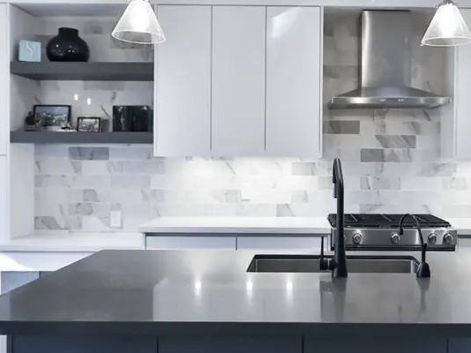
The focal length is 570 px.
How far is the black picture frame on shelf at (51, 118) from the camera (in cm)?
426.6
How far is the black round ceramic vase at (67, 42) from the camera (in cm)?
406.6
